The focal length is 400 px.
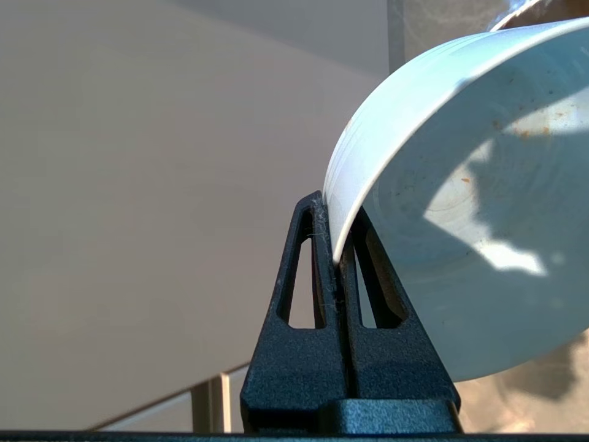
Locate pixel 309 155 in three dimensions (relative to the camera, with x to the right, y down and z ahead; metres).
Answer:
(0.014, -0.066, 0.403)

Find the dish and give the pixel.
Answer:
(514,202)

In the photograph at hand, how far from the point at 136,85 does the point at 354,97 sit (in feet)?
0.984

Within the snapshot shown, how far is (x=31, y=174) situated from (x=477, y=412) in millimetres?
605

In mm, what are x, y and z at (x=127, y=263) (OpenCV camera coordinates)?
(-101, 25, 239)

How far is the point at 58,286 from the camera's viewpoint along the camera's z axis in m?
0.207

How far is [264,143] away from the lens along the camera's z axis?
0.347 meters

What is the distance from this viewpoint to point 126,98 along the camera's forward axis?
0.242 m

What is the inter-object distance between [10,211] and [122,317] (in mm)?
84

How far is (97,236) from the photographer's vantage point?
22.5cm

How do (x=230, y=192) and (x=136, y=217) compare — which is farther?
(x=230, y=192)

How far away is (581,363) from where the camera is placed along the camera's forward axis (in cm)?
49.0

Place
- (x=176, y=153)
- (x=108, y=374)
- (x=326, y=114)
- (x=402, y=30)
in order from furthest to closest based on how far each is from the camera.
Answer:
(x=402, y=30) > (x=326, y=114) > (x=176, y=153) > (x=108, y=374)

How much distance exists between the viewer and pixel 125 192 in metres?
0.240

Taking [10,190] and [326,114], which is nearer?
[10,190]

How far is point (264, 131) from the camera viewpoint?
1.135 feet

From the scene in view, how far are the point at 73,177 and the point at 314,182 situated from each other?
240 mm

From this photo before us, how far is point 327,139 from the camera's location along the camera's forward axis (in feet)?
1.419
